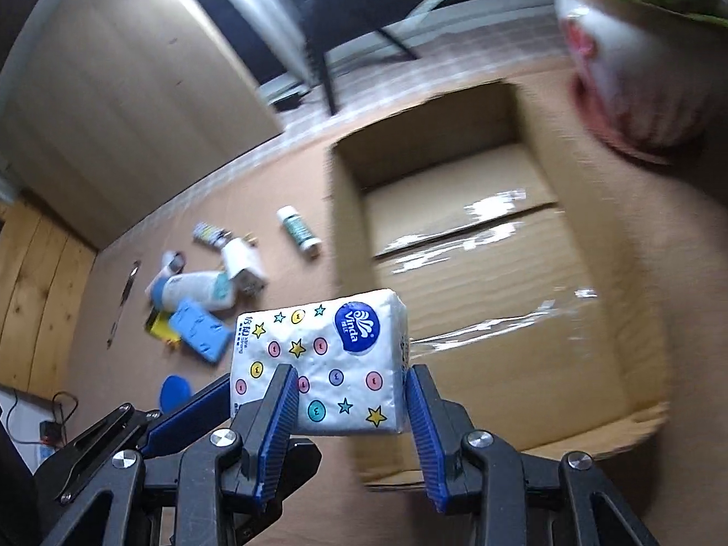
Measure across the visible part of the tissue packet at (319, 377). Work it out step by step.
True size ≈ 5.0 cm
Edges: (317, 303), (321, 434)
Size in the image = √((321 - 317)² + (434 - 303)²) = 131 px
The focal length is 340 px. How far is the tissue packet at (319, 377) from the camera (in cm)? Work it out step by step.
Distance from the camera = focal length × true size / size in the image = 340 × 5.0 / 131 = 13.0 cm
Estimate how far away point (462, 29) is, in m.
0.377
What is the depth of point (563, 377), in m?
0.176
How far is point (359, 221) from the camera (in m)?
0.274
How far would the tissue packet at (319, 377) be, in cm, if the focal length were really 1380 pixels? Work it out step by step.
Distance from the camera = focal length × true size / size in the image = 1380 × 5.0 / 131 = 52.7 cm
